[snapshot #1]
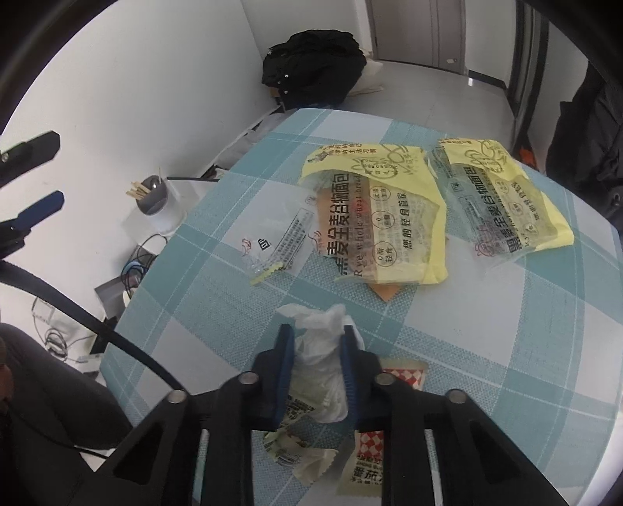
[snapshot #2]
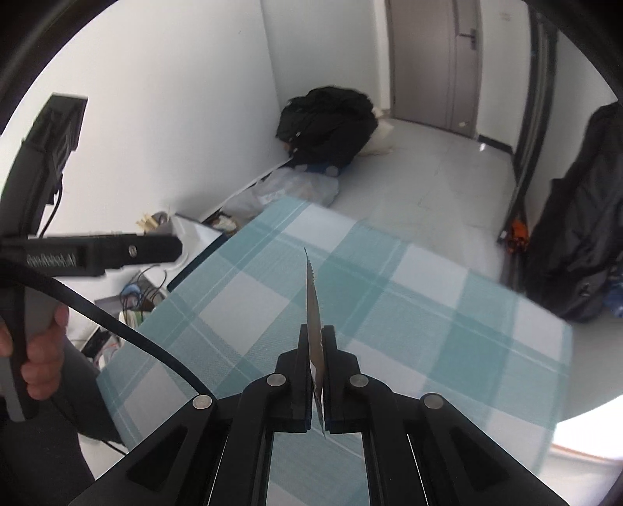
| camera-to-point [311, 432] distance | 15.6 centimeters. |
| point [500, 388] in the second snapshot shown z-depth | 14.6 centimeters. |
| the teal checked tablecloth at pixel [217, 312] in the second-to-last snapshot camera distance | 15.3 centimeters. |
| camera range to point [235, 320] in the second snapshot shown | 22.8 centimeters. |
